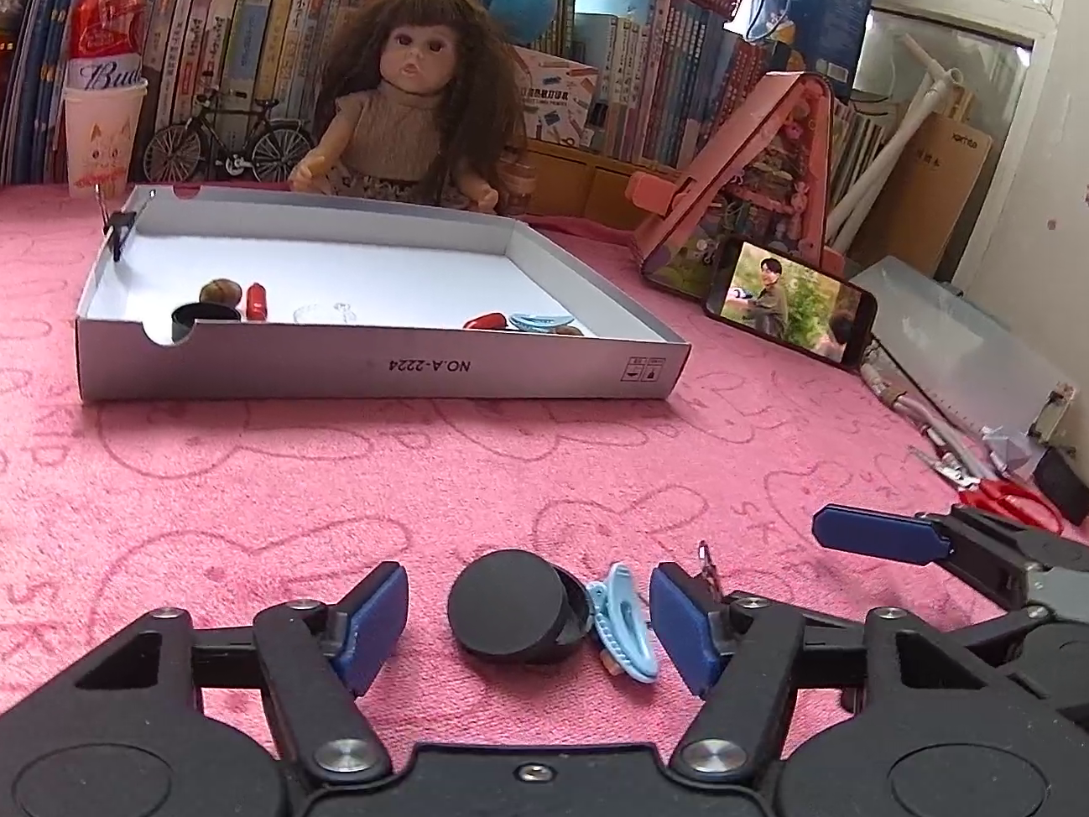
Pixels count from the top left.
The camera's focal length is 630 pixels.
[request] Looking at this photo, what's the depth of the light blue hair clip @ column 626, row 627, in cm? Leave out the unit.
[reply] 18
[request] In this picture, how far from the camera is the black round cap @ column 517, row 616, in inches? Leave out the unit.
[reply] 6
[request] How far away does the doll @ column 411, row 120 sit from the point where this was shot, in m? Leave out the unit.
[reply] 0.49
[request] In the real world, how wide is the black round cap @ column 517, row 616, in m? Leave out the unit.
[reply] 0.04
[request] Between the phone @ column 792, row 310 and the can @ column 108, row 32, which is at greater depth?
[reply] phone
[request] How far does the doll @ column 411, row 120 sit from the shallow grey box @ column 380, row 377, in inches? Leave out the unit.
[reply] 13
